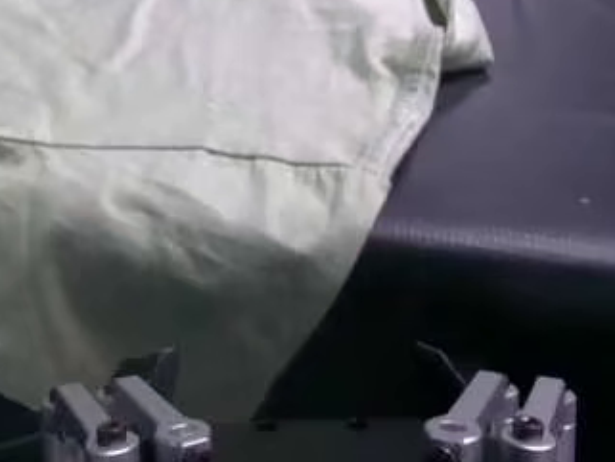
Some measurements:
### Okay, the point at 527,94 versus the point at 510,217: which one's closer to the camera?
point at 510,217

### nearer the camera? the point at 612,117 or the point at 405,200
point at 405,200

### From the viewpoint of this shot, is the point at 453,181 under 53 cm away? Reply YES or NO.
YES.

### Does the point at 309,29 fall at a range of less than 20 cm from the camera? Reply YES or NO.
NO.

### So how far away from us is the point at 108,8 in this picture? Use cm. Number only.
33.6

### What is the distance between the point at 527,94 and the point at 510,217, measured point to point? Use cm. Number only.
8.5

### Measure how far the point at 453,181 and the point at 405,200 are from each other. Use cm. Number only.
2.3

